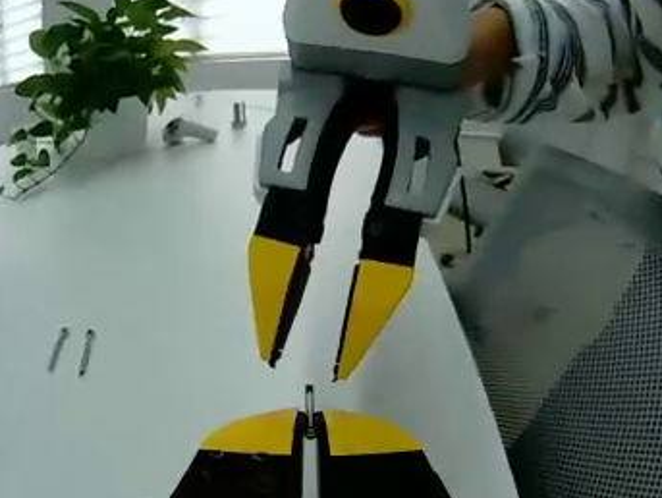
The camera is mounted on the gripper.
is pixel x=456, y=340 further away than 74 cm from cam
No
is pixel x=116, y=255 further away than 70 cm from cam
No
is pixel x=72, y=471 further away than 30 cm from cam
No
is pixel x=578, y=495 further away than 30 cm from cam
No
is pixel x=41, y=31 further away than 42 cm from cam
Yes
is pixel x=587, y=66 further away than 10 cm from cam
Yes
